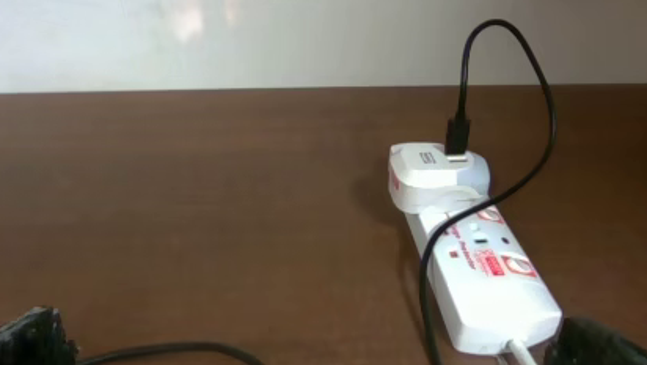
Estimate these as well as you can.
Depth estimate for the spot at pixel (x=88, y=106), please.
Options: 0.561 m | 0.193 m | 0.329 m

0.561 m

Let me know the depth of the spot at pixel (x=446, y=291).
Options: 0.317 m | 0.151 m | 0.072 m

0.317 m

How far off is the spot at pixel (x=588, y=260) from whoever took this picture?
Options: 0.165 m | 0.249 m | 0.565 m | 0.375 m

0.375 m

Work out how far the spot at pixel (x=192, y=76) is from the camera's viewpoint.
Options: 0.310 m | 0.596 m | 0.162 m | 0.084 m

0.596 m

Which one is closer to the lens, the spot at pixel (x=256, y=58) or the spot at pixel (x=176, y=310), in this image?
Options: the spot at pixel (x=176, y=310) | the spot at pixel (x=256, y=58)

the spot at pixel (x=176, y=310)

How far does the spot at pixel (x=82, y=317) lie from the point of view of this shot?
Options: 0.617 m | 1.210 m | 0.314 m

0.314 m

